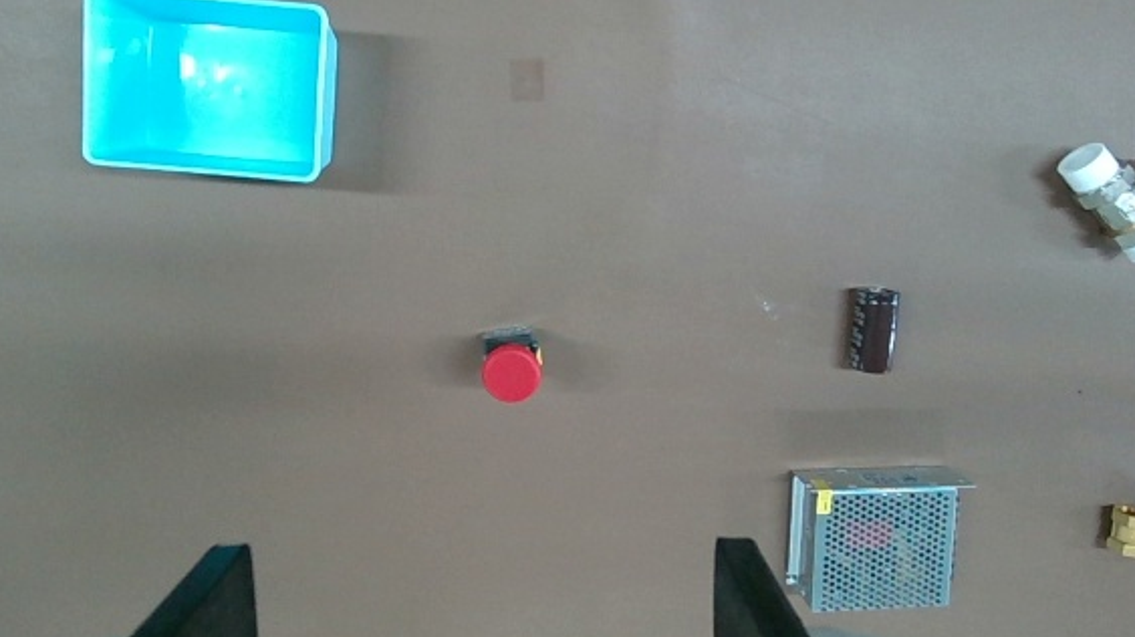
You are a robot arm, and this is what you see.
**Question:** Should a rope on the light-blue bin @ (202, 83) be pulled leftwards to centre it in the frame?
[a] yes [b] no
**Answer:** [b]

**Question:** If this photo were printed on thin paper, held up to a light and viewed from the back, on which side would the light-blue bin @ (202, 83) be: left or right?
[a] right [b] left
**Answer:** [a]

